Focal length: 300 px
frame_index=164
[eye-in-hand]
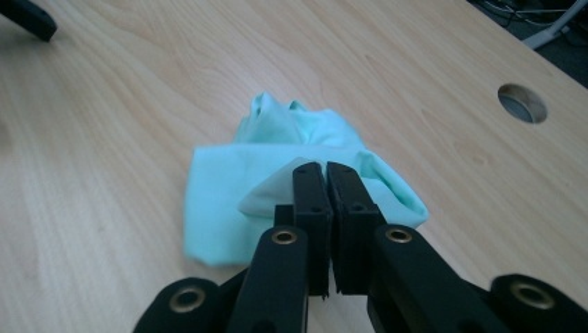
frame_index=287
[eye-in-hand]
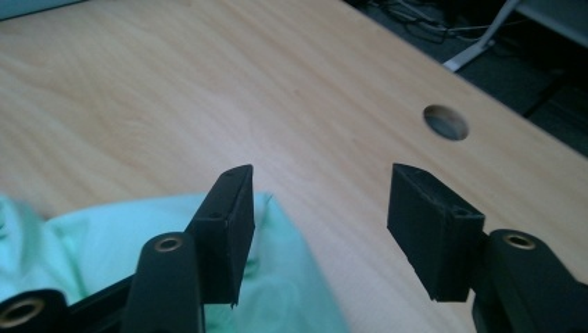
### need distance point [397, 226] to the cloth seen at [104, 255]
18.0cm

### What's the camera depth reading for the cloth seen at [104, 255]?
18.7cm

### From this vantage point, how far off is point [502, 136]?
31.3cm

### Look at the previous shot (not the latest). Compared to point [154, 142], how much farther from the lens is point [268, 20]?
7.9cm

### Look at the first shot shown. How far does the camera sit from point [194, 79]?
24.6cm

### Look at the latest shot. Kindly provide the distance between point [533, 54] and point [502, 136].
198.7cm

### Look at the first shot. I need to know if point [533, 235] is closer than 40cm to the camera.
yes

